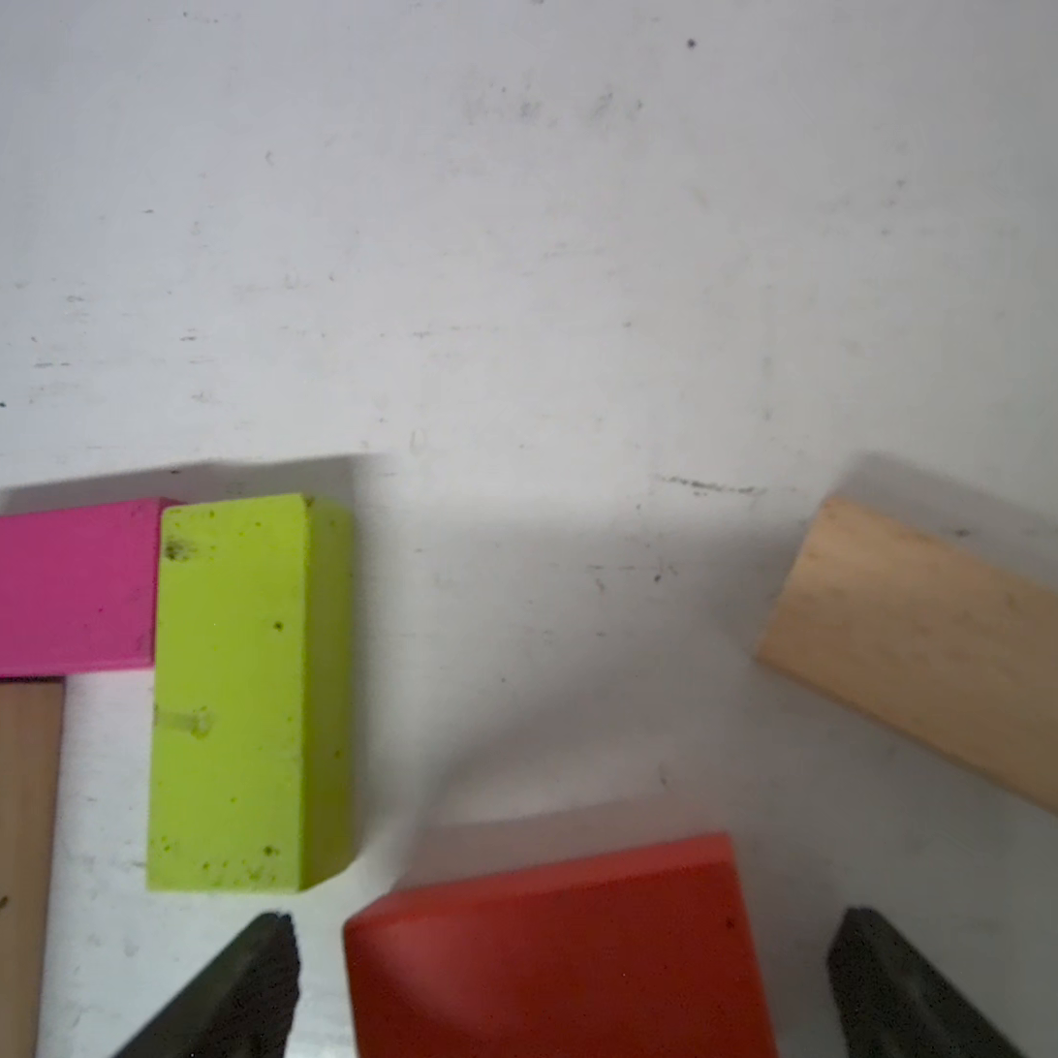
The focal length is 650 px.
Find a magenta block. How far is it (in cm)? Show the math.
Position in the image: (24, 595)
Edge pixels: (26, 514), (39, 676)
Size in the image = √((39 - 26)² + (676 - 514)²) = 163 px
True size ≈ 2.8 cm
Distance from the camera = focal length × true size / size in the image = 650 × 2.8 / 163 = 11.2 cm
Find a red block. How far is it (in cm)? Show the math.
Position in the image: (561, 990)
Edge pixels: (355, 1019), (757, 965)
Size in the image = √((757 - 355)² + (1019 - 965)²) = 406 px
True size ≈ 5.9 cm
Distance from the camera = focal length × true size / size in the image = 650 × 5.9 / 406 = 9.4 cm
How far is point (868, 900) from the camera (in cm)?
9.8
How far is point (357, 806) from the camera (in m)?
0.116
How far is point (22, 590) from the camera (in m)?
0.120
